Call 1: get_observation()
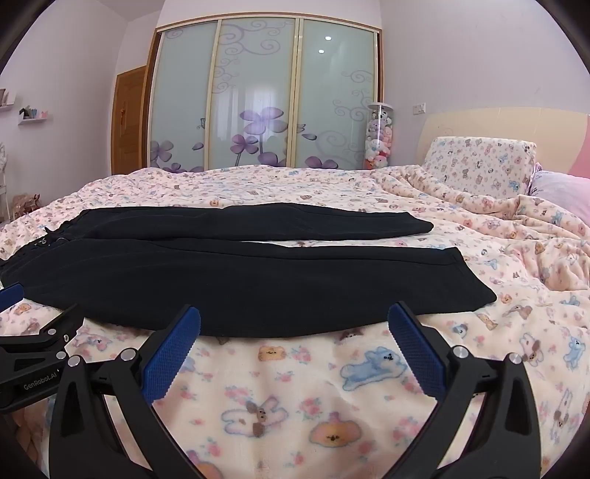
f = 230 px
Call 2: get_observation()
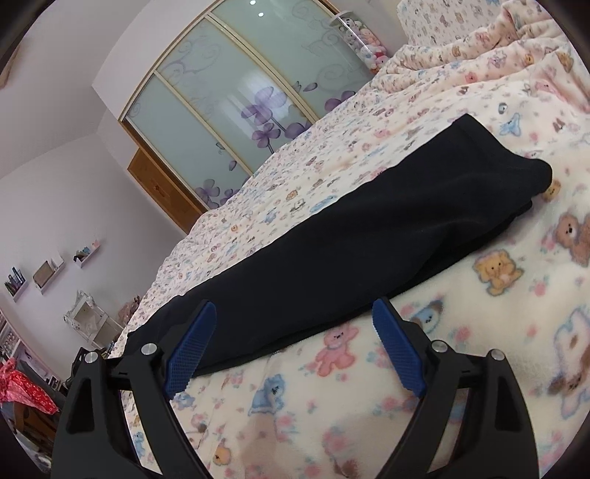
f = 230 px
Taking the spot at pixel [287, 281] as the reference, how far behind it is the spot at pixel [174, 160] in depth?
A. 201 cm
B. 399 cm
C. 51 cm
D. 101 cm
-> A. 201 cm
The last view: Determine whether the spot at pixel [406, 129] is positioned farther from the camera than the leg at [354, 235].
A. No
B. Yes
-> B. Yes
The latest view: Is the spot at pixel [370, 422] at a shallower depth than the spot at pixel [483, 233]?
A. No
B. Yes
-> B. Yes
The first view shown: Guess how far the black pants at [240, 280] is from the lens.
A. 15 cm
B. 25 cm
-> B. 25 cm
